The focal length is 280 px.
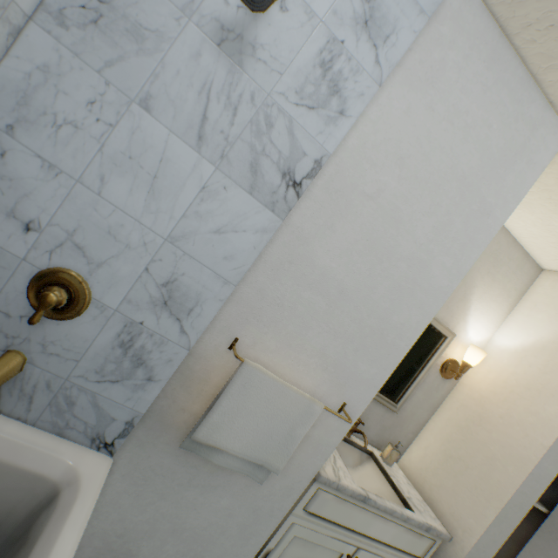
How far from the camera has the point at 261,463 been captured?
0.91 meters

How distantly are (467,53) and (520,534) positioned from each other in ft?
9.25

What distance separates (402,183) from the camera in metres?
0.94

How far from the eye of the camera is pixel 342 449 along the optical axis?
67.1 inches

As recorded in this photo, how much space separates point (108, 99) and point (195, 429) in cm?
94

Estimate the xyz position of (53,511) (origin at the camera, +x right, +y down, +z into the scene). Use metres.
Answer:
(-0.57, 0.59, 0.71)

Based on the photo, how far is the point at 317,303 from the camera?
0.96m

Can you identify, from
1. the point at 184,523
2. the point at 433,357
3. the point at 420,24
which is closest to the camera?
the point at 420,24

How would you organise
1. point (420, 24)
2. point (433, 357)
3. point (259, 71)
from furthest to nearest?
point (433, 357), point (420, 24), point (259, 71)

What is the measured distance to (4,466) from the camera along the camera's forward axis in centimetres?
73

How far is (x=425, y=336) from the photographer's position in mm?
1793

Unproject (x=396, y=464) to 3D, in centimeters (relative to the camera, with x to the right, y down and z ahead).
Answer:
(78, 124, 187)

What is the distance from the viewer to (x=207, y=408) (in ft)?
2.80

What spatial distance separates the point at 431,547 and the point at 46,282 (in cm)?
210

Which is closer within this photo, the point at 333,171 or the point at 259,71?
the point at 259,71

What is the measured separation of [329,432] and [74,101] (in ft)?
4.28

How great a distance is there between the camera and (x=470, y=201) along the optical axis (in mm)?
1016

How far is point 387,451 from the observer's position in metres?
1.77

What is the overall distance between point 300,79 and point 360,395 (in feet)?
3.55

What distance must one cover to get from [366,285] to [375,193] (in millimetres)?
314

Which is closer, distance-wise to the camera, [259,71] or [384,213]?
[259,71]

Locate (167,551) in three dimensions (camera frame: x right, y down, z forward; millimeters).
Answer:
(-405, 993, 1017)

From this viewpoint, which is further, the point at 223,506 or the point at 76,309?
the point at 223,506
